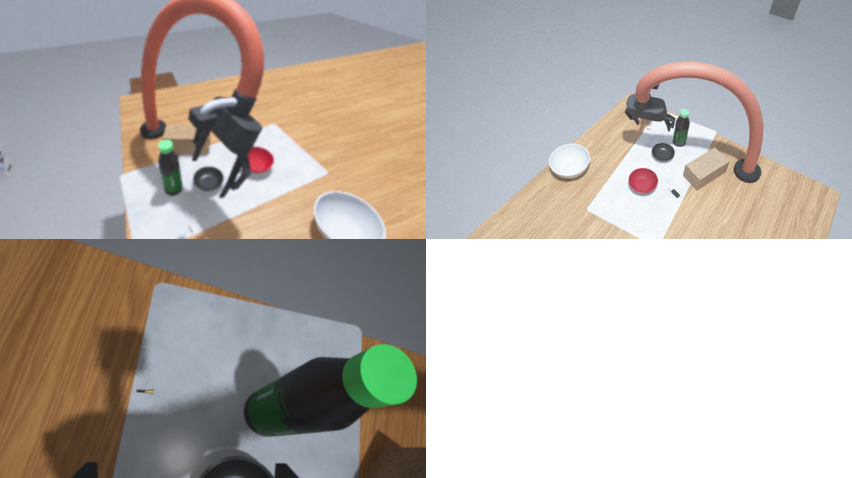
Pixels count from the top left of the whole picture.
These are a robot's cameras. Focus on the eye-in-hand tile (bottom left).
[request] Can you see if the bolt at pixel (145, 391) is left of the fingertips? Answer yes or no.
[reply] Yes.
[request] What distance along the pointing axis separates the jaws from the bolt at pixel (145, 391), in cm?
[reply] Approx. 10.9 centimeters.
